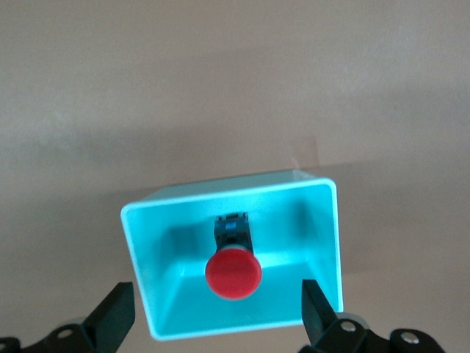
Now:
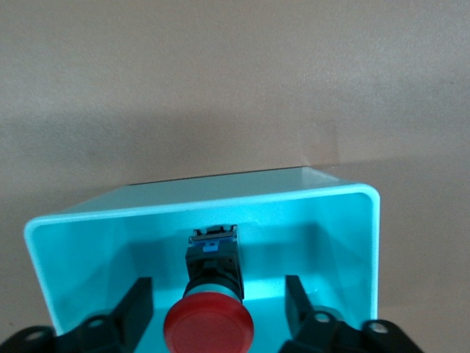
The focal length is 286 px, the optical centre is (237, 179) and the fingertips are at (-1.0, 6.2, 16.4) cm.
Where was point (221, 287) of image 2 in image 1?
[240, 246]
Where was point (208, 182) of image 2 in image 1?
[226, 181]
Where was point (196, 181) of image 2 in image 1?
[218, 181]
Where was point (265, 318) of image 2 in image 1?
[269, 279]
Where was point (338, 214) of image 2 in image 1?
[312, 200]
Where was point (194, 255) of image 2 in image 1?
[220, 231]
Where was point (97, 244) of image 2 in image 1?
[154, 226]
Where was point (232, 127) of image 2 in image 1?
[242, 141]
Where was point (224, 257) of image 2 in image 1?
[240, 231]
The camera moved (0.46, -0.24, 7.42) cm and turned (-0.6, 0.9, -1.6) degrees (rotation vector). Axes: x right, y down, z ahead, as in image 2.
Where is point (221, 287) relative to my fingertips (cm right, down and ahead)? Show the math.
In image 1: (240, 246)
Lens distortion: small
Corrected for the turn = (240, 246) rotated by (0.6, -0.9, 1.6) degrees = (234, 243)
Disparity in y = 243 - 287 = -44 px
Pixels from centre = 243 - 179 = 64 px
Depth = (focal length × move down - pixels from centre × move ahead) / disparity = (286 × (-0.24) - 64 × 7.42) / (-44) = (-68.64 - 474.88) / (-44) = -543.52 / (-44) = 12.4 cm
Right of the camera = (x - centre x) × depth / focal length = (221 - 237) × 12.4 / 286 = -0.7 cm
Down from the camera = (y - centre y) × depth / focal length = (287 - 179) × 12.4 / 286 = 4.7 cm
Offset = (right, down, depth) - fingertips = (-0.7, 4.7, 12.4) - (-1.0, 6.2, 16.4) = (0.3, -1.5, -4.0) cm
Between the fingers? no
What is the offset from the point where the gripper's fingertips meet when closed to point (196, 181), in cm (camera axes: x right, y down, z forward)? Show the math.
In image 1: (218, 181)
Lens distortion: small
Corrected for the turn = (218, 181) rotated by (0.6, -0.9, 1.6) degrees = (213, 177)
Disparity in x = 213 - 196 = 17 px
Pixels from centre = 213 - 237 = -24 px
Depth = (focal length × move right - pixels from centre × move ahead) / disparity = (286 × 0.46 - (-24) × 7.42) / 17 = (131.56 - (-178.08)) / 17 = 309.64 / 17 = 18.2 cm
Right of the camera = (x - centre x) × depth / focal length = (196 - 237) × 18.2 / 286 = -2.6 cm
Down from the camera = (y - centre y) × depth / focal length = (181 - 179) × 18.2 / 286 = 0.1 cm
Offset = (right, down, depth) - fingertips = (-2.6, 0.1, 18.2) - (-1.0, 6.2, 16.4) = (-1.6, -6.1, 1.8) cm
Between the fingers? no
